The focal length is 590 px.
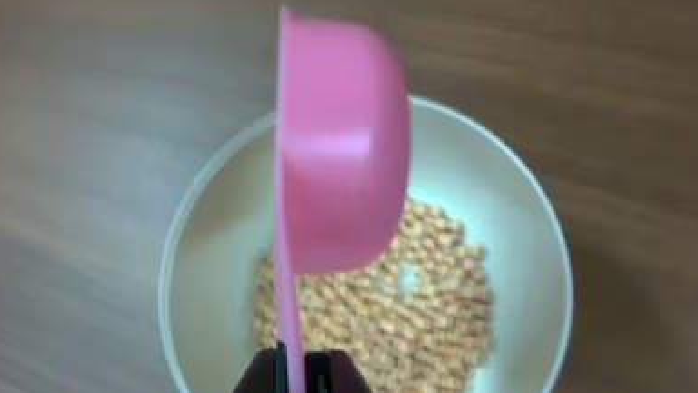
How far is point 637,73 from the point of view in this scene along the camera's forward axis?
36.0 centimetres

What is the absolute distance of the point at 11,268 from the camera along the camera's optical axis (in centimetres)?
39.0

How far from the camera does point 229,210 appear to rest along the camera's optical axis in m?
0.286

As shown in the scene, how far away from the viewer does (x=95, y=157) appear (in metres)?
0.410

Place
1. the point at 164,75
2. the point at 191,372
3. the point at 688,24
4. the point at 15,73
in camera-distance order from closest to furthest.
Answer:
the point at 191,372
the point at 688,24
the point at 164,75
the point at 15,73

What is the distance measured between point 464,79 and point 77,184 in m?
0.276

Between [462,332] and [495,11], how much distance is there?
0.722ft

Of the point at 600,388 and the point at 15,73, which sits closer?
the point at 600,388

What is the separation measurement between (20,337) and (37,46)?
23.7 cm

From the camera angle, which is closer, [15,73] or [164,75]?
[164,75]

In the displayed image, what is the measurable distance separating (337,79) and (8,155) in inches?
15.24

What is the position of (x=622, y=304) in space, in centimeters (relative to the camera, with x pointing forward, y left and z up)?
(31.8, -14.0, -5.5)

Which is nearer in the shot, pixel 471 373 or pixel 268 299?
pixel 471 373

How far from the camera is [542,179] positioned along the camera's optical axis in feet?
1.141

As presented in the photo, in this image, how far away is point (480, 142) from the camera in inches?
10.11

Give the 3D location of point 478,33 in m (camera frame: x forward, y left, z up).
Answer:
(0.390, -0.085, 0.108)

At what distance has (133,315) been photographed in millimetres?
363

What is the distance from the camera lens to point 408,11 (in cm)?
40.5

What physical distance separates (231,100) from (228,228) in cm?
14.6

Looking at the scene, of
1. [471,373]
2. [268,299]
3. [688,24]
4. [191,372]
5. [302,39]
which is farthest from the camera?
[688,24]

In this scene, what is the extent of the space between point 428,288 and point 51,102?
1.069ft

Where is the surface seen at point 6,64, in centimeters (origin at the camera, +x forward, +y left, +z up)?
(46.0, 28.3, 10.9)

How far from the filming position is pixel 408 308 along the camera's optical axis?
11.44 inches
